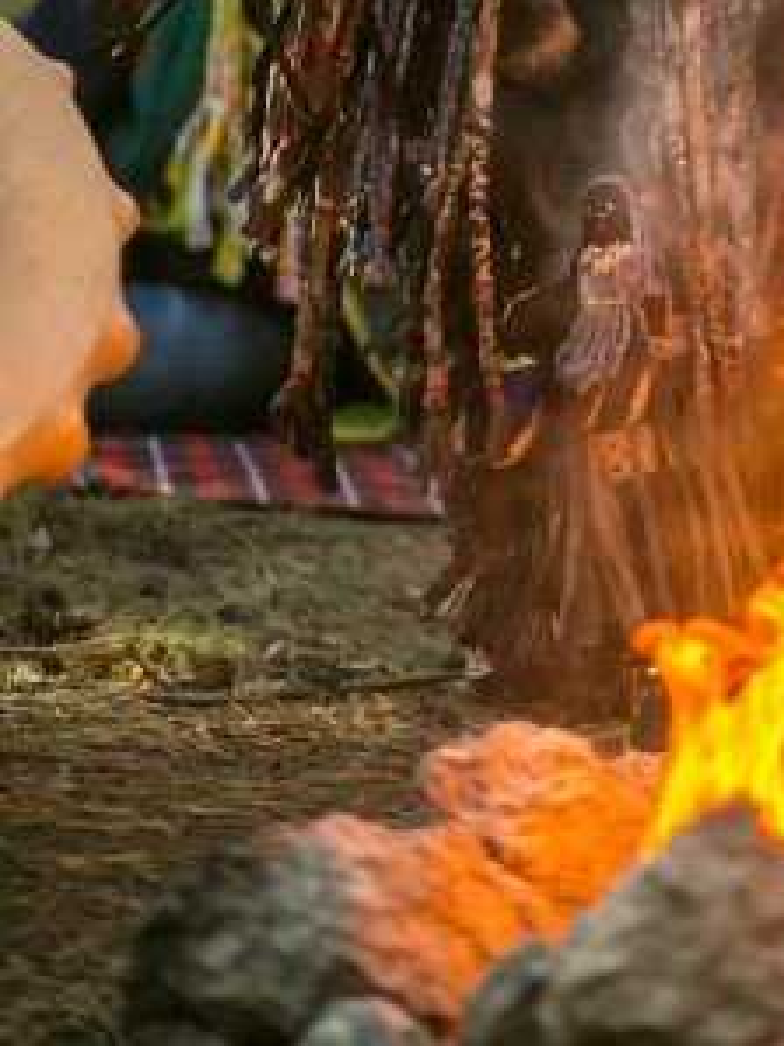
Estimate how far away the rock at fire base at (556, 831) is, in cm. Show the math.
Edges: (437, 746), (614, 881)
Physical size ≈ 19.6 cm
Size in pixels = √((614 − 437)² + (881 − 746)²) = 223 px
Focal length ≈ 9390 px
Depth = focal length × physical size / size in pixels = 9390 × 19.6 / 223 = 825.3 cm
